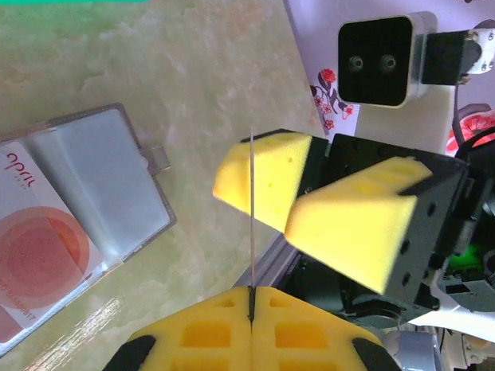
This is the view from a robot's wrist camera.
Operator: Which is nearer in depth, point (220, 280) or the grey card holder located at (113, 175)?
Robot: The closer one is the grey card holder located at (113, 175).
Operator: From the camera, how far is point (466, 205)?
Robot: Close to 14.2 cm.
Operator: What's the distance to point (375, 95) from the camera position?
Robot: Point (375, 95) sits about 15.7 cm away.
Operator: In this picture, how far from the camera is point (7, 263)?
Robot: 15.8 cm or so.
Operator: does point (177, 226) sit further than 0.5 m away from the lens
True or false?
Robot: false
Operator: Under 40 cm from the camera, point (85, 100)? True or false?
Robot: true
